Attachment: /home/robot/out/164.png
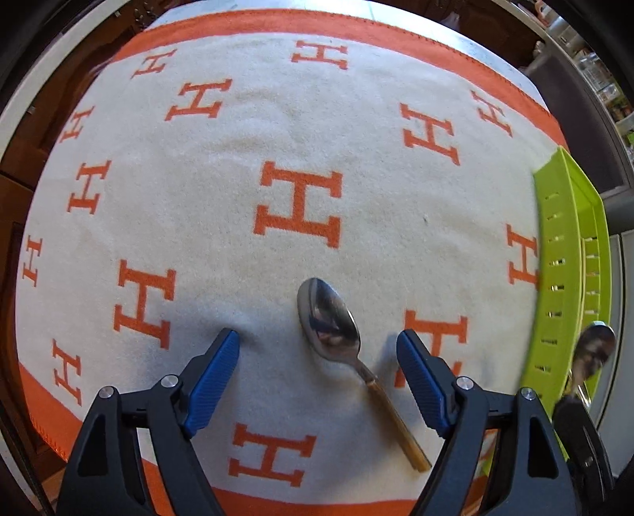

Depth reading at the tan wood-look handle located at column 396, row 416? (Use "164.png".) That's 12 cm.
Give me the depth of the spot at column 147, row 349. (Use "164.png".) The depth is 11 cm.
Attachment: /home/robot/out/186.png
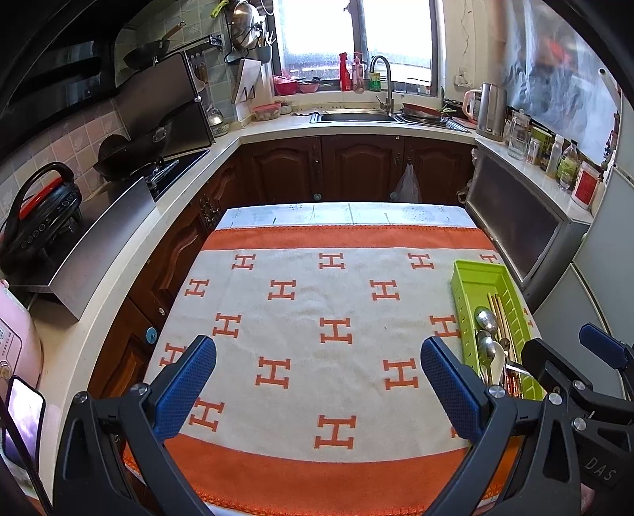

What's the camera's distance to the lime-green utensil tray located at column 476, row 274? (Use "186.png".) The lime-green utensil tray located at column 476, row 274 sits about 38 cm away.
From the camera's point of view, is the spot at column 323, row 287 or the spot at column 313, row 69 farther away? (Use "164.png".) My answer is the spot at column 313, row 69.
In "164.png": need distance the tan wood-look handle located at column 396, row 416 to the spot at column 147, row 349 About 15 cm, straight-line.
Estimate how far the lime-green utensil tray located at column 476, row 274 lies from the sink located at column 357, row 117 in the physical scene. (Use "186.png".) Somewhere around 98 cm.
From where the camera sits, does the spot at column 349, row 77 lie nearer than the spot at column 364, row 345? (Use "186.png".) no
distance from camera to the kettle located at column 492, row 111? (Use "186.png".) Maybe 74 cm.
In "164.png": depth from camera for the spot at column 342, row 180 13 cm.
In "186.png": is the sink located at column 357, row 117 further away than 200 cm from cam no
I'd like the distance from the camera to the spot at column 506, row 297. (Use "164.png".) I'd estimate 13 cm.
